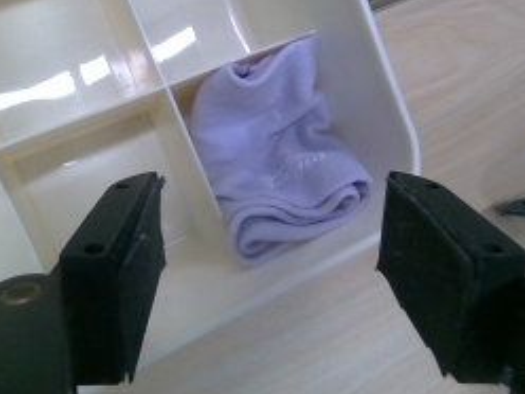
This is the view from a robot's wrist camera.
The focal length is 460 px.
(1) The lilac cloth located at [288, 178] wider than 9 centimeters? (Y/N)
Solution: N
(2) How should the lilac cloth located at [288, 178] be displaced, using the camera's left/right, up/down and forward/back directions, so that it sits where the cream divided box located at [3, 49] is? Measure in cm.
Solution: 11 centimeters left / 5 centimeters up / 1 centimeter forward
